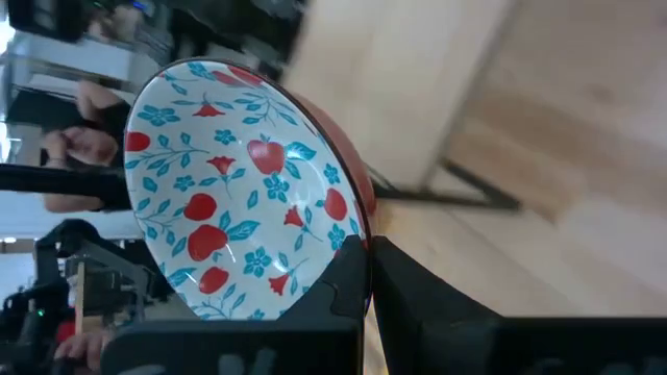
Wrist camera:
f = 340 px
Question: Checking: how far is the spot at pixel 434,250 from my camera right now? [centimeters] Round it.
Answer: approximately 36 centimeters

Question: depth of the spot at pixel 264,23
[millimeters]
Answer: approximately 661 millimeters

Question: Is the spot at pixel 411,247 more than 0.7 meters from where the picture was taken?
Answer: no

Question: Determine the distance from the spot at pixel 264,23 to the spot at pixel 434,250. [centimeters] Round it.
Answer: approximately 55 centimeters

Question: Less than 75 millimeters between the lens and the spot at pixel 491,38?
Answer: no

